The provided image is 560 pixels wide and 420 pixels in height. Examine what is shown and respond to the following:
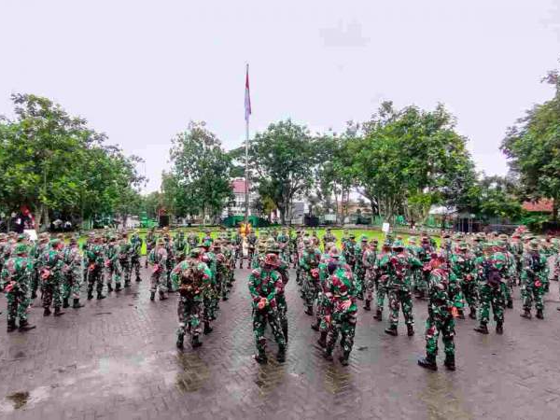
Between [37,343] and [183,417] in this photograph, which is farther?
[37,343]

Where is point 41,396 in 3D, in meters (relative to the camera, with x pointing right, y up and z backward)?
(-3.73, -2.91, -4.67)

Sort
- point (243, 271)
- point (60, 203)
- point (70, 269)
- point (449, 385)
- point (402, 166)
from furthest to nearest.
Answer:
point (402, 166) > point (60, 203) > point (243, 271) > point (70, 269) > point (449, 385)

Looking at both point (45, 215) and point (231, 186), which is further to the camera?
point (231, 186)

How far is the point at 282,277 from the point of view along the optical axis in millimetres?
6452

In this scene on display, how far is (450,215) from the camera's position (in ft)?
136

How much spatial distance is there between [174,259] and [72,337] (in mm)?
4904

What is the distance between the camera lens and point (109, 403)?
4.56 metres

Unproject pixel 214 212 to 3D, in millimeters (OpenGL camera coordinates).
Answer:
(-10866, -375, -50827)

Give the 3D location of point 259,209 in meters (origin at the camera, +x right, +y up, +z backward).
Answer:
(-4.36, 0.11, -65.54)

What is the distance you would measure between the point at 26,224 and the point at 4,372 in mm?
39104

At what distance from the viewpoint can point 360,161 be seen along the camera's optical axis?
127 feet

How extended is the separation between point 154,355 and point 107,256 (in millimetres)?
6201

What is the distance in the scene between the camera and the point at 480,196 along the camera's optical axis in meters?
34.1

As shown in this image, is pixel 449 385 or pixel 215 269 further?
pixel 215 269

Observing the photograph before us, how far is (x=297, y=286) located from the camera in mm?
12704

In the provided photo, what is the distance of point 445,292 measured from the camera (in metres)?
5.82

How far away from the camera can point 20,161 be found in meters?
24.3

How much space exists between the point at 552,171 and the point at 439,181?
24.8ft

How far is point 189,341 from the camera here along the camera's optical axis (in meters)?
6.94

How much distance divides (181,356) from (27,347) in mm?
3412

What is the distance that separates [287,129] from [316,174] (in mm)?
8393

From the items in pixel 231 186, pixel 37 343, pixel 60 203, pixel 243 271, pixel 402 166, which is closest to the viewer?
pixel 37 343
